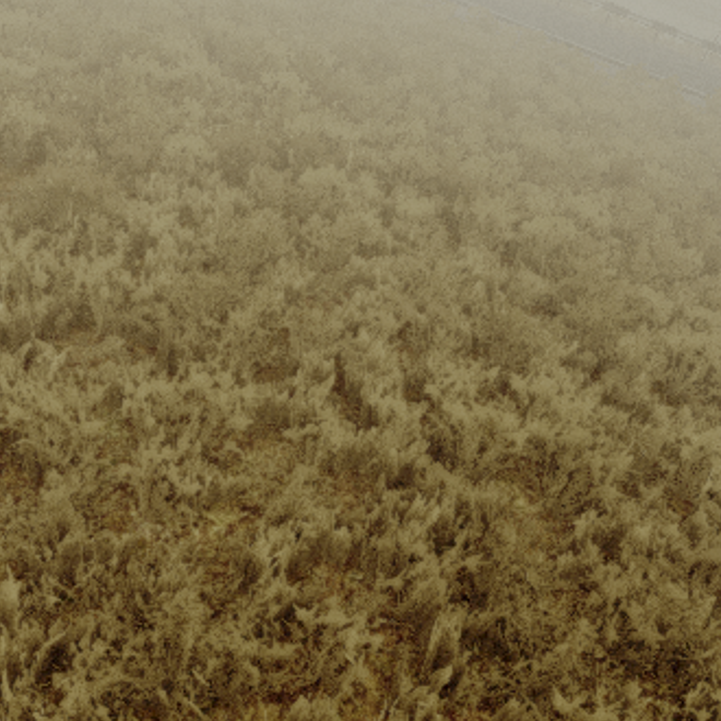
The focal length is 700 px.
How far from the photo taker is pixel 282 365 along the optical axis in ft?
18.0

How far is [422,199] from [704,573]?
442 centimetres

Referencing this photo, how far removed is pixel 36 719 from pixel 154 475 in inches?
47.6

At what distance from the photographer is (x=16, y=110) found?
6.40m

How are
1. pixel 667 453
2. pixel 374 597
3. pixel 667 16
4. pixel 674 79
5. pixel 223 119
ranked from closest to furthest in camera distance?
pixel 374 597 → pixel 667 453 → pixel 223 119 → pixel 674 79 → pixel 667 16

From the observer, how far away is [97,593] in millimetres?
3782

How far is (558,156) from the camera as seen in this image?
959 cm

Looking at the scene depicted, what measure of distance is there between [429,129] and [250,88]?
2472 millimetres

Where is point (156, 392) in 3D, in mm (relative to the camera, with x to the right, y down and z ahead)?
(-1198, 151, 4535)

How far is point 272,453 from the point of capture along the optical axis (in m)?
4.82

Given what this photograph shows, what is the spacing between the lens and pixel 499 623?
389 cm

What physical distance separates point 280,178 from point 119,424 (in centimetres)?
315

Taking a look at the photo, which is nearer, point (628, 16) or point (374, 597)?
point (374, 597)

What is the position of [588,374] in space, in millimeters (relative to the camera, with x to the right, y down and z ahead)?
(2000, 108, 5935)

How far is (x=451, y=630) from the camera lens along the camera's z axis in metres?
3.72

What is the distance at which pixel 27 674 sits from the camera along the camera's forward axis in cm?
316

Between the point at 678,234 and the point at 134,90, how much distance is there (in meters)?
7.01

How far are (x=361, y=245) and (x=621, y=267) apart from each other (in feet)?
9.76

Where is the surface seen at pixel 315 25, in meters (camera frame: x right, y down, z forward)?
(-0.82, -6.22, 12.42)

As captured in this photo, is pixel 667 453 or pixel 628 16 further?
pixel 628 16

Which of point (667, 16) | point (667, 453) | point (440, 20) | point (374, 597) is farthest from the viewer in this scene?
point (667, 16)

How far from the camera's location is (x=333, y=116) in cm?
950

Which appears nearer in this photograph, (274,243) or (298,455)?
(298,455)
